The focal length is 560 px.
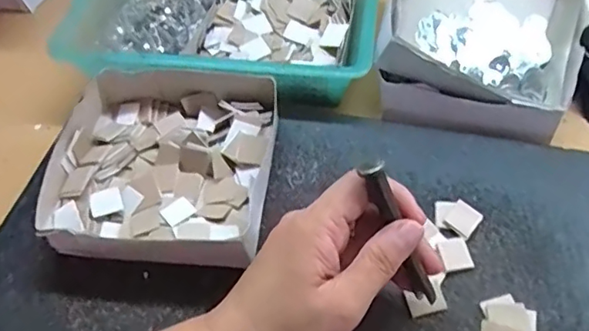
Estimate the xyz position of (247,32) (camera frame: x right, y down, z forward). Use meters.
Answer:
(-0.040, -0.111, 0.472)

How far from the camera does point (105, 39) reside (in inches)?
18.30

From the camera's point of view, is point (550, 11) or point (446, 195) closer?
point (446, 195)

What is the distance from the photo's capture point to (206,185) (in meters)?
0.378

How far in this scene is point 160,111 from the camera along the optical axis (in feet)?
1.383

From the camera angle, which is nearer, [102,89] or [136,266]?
[136,266]

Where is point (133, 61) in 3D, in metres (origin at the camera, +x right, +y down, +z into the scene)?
(-0.120, -0.078, 0.422)

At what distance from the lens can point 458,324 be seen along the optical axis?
330 mm

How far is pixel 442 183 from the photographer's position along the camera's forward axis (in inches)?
15.13

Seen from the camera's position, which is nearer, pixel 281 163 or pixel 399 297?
pixel 399 297

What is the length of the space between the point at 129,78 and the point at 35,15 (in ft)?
0.714

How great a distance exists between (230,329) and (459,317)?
14.1cm

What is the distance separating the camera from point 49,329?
0.339 metres

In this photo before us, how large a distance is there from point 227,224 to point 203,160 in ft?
0.166

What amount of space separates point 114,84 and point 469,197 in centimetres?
26.2

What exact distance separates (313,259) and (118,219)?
6.39 inches

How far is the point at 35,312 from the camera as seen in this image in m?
0.346

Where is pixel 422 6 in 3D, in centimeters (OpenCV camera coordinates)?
(10.2, -12.8, 45.1)

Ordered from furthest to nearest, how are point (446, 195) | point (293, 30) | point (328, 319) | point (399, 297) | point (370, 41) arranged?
point (293, 30), point (370, 41), point (446, 195), point (399, 297), point (328, 319)

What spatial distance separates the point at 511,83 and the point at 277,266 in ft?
0.846

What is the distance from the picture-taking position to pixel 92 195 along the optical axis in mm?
373

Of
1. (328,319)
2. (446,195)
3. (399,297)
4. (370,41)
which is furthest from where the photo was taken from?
(370,41)

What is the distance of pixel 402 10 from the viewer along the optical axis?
446 millimetres
